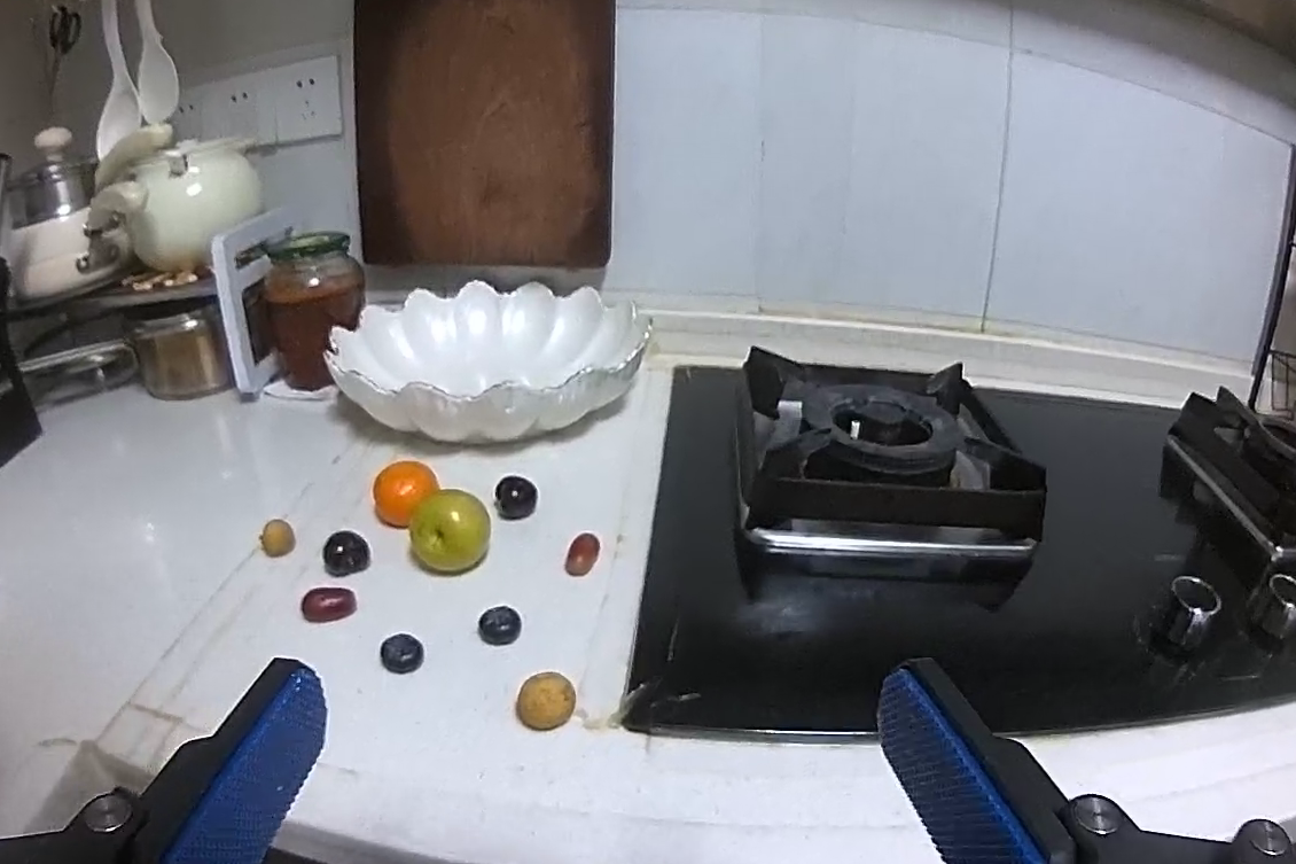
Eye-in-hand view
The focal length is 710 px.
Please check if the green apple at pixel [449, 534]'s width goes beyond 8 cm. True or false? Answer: false
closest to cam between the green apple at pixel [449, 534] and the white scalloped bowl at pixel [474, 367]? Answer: the green apple
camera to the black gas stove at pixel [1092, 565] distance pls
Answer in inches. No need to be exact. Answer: 16 in
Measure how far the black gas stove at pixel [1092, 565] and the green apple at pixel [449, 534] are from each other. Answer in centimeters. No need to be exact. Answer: 42 cm
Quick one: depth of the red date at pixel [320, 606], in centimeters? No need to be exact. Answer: 37 cm
